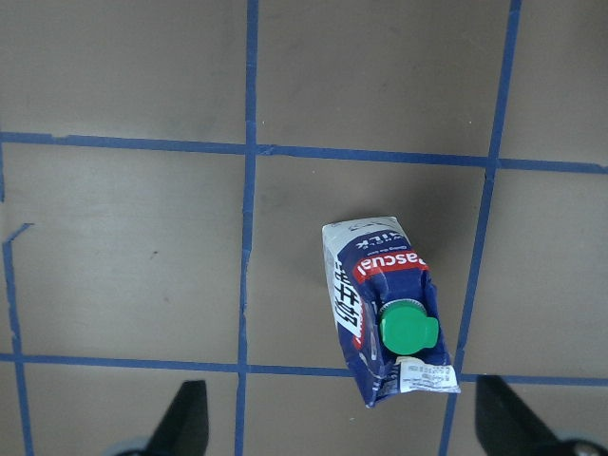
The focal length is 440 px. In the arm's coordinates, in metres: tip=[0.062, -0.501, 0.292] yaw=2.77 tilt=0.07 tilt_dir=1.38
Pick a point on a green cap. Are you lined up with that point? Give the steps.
Green cap: pixel (408, 332)
Going straight down, the gripper lands at: (314, 232)
Offset right in the picture ~ 0.051 m
Offset up in the picture ~ -0.026 m
Picture right, in the arm's axes = (cos(yaw), sin(yaw)) = (cos(2.77), sin(2.77)) = (-0.932, 0.363)
Picture up, in the arm's axes = (-sin(yaw), cos(yaw)) = (-0.363, -0.932)
Move = offset right * picture right + offset up * picture up = 0.051 * (-0.932, 0.363) + (-0.026) * (-0.363, -0.932) = (-0.038, 0.043) m
New position = tip + move = (0.062, -0.501) + (-0.038, 0.043) = (0.024, -0.458) m
Distance to move = sqrt((-0.038)**2 + 0.043**2) = 0.057 m
Lined up (within 0.02 m)? 0.057 >= 0.02, so no
